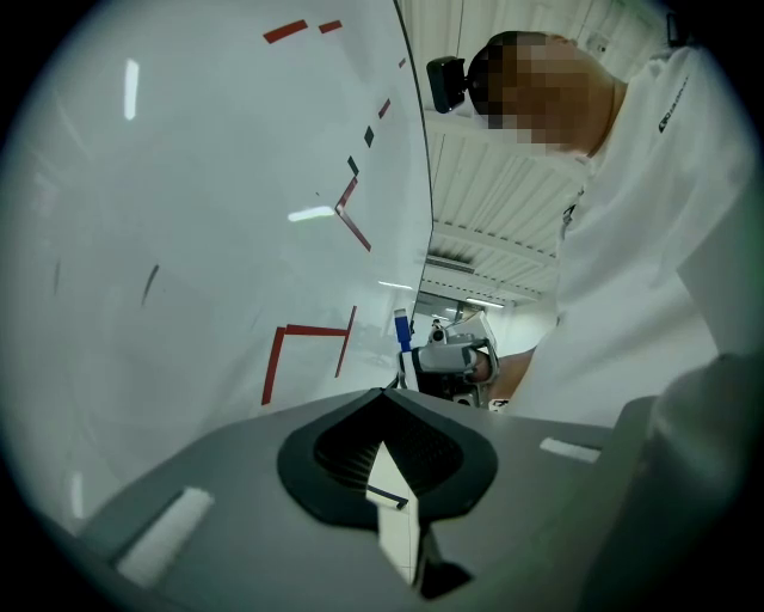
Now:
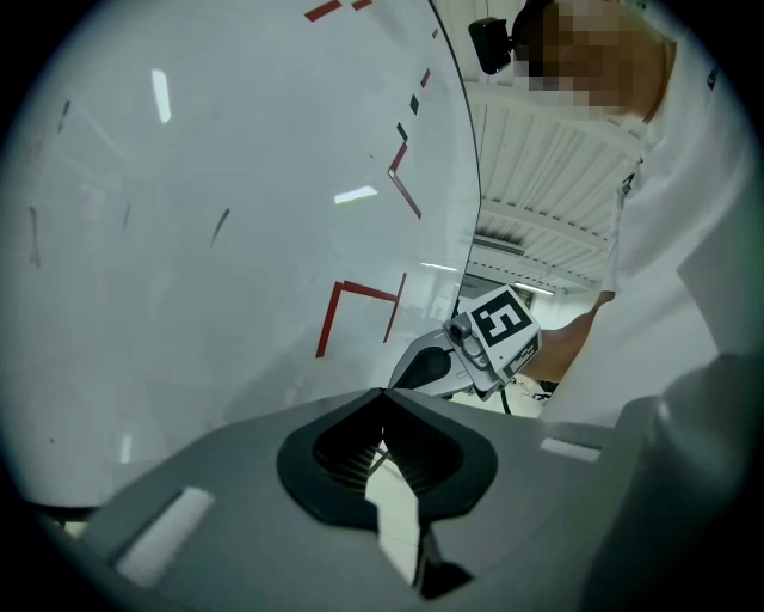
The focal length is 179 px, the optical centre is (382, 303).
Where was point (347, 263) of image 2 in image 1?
[290, 306]
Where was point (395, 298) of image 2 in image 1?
[345, 332]
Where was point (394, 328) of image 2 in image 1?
[347, 359]
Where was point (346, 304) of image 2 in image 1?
[291, 347]
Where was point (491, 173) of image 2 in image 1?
[444, 198]
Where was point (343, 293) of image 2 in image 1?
[286, 337]
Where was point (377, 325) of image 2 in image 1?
[327, 362]
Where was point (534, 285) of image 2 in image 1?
[484, 299]
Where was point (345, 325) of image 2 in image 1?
[291, 368]
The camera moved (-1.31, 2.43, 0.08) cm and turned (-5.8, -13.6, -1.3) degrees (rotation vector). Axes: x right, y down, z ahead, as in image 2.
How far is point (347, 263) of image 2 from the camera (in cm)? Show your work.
Same point in image 1: (290, 306)
Lens distortion: small
With the camera's turn undone = (290, 306) rotated by (5.8, 13.6, 1.3) degrees = (339, 287)
Disparity in y = 287 - 263 = 24 px
Pixels from centre = 287 - 303 = -16 px
Depth = (focal length * move down - pixels from centre * move ahead) / disparity = (179 * 2.43 - (-16) * 0.08) / 24 = (434.97 - (-1.28)) / 24 = 436.25 / 24 = 18.2 cm
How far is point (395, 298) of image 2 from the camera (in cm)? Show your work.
Same point in image 1: (345, 332)
Lens distortion: small
With the camera's turn undone = (345, 332) rotated by (5.8, 13.6, 1.3) degrees = (388, 313)
Disparity in y = 313 - 298 = 15 px
Pixels from centre = 313 - 303 = 10 px
Depth = (focal length * move down - pixels from centre * move ahead) / disparity = (179 * 2.43 - 10 * 0.08) / 15 = (434.97 - 0.8) / 15 = 434.17 / 15 = 28.9 cm
